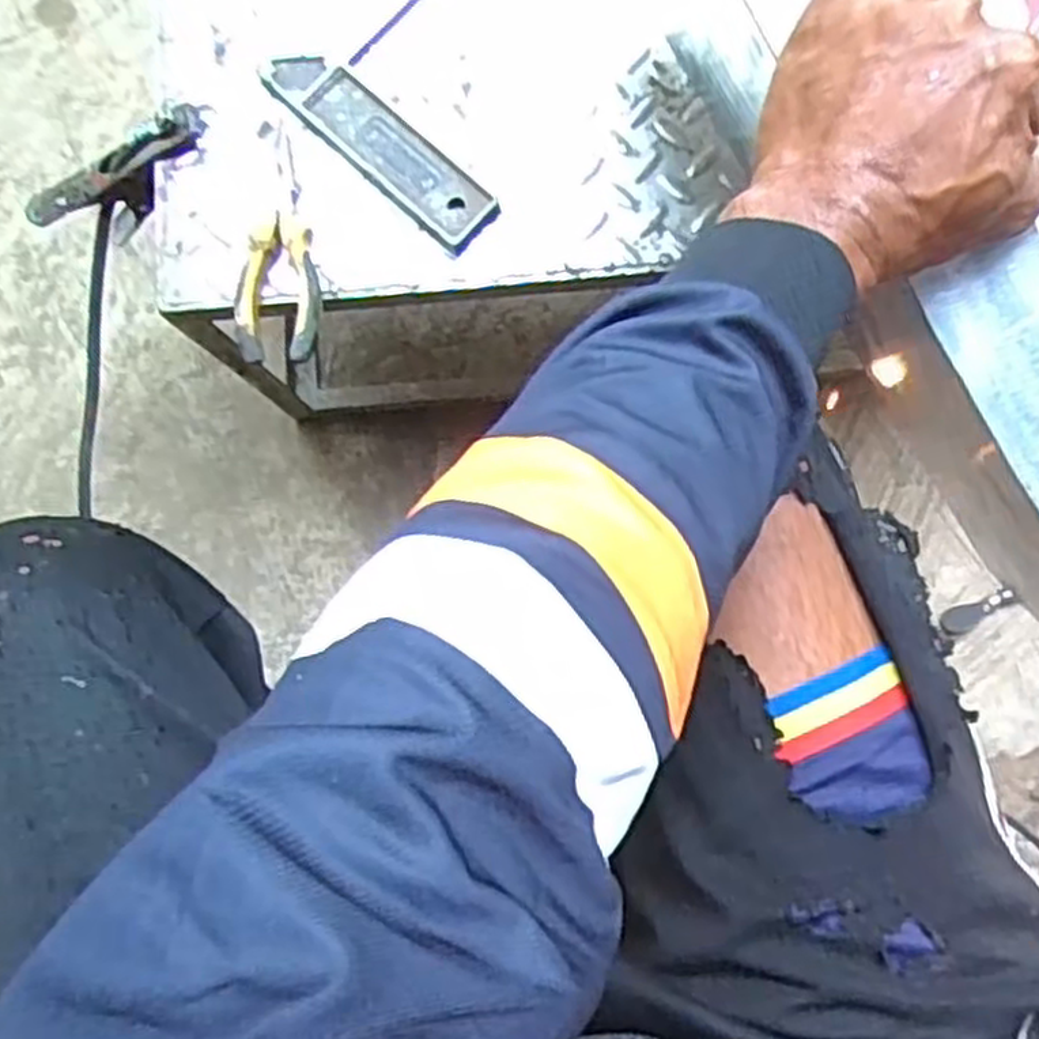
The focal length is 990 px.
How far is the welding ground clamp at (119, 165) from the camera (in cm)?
69.0
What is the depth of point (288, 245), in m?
0.63
